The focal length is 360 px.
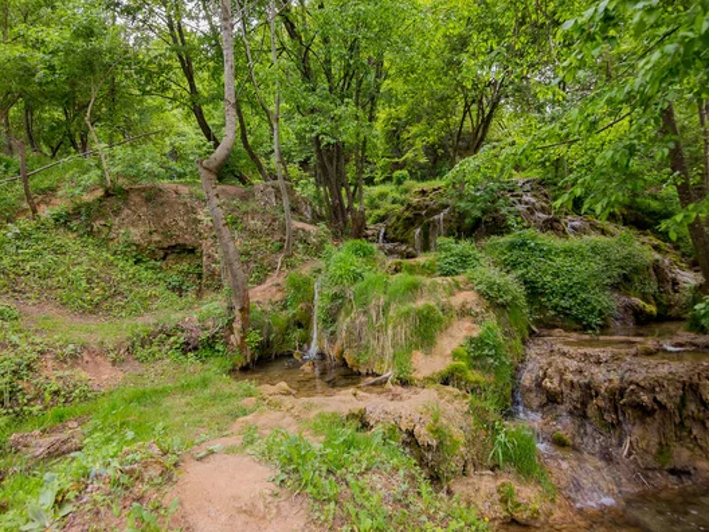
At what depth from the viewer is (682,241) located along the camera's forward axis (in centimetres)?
1329

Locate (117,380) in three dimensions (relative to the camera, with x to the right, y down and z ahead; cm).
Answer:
(-440, 213, 667)

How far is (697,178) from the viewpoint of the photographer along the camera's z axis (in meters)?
8.32

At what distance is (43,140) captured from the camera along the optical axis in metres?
17.4

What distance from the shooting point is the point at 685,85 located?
158 inches

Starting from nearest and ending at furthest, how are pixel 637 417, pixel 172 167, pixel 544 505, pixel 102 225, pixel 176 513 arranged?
1. pixel 176 513
2. pixel 544 505
3. pixel 637 417
4. pixel 102 225
5. pixel 172 167

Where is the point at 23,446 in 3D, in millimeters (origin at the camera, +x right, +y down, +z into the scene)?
(-4140, 2258, 4483)

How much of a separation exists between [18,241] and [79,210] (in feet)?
7.18

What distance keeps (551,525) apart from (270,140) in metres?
16.5

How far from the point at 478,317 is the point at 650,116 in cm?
478

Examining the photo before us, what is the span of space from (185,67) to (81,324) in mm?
10314

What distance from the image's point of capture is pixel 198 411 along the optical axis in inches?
214

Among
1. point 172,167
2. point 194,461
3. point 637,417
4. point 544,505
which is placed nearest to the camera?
point 194,461

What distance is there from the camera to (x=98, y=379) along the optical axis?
21.6 ft

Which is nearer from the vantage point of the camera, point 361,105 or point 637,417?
point 637,417

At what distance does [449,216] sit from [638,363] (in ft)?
27.2

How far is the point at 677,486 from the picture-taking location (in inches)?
195

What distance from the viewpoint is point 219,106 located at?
46.6 feet

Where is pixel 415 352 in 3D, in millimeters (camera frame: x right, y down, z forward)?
(1201, 1707, 7127)

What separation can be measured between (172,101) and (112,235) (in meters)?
6.01

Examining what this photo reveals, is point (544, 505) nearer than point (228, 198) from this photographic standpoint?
Yes

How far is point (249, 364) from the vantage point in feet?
27.0

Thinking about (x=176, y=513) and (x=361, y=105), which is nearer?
(x=176, y=513)
